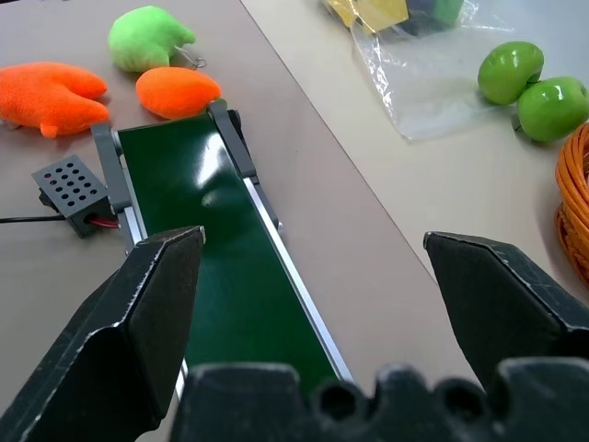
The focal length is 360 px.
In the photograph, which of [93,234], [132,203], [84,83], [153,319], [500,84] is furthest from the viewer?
[500,84]

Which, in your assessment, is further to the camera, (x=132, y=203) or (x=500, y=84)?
(x=500, y=84)

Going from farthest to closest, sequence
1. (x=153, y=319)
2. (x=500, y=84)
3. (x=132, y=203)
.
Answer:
(x=500, y=84)
(x=132, y=203)
(x=153, y=319)

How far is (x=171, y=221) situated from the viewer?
0.804 ft

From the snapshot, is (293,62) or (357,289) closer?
(357,289)

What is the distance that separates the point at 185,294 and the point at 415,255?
0.271 m

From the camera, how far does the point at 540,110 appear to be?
401mm

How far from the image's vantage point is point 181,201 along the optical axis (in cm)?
25.6

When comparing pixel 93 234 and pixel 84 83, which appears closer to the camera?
pixel 93 234

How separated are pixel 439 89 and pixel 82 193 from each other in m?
0.414

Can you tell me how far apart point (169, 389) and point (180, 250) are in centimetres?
2.9

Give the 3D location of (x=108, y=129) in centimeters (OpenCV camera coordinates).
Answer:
(-13.9, -6.9, 27.6)

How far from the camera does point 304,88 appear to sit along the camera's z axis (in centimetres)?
43.1

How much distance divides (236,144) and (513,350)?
0.840 ft

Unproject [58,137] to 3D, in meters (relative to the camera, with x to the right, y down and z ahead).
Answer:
(-0.215, -0.076, 0.334)

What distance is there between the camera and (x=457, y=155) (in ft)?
1.315

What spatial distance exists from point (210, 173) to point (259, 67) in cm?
22.5

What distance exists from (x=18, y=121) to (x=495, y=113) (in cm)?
50.7

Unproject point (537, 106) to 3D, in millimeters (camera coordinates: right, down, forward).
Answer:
(271, -126, 402)

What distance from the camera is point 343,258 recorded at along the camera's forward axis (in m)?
0.310

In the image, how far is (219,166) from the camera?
11.05 inches

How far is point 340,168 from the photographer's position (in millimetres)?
369

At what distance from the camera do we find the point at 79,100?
1.075 feet
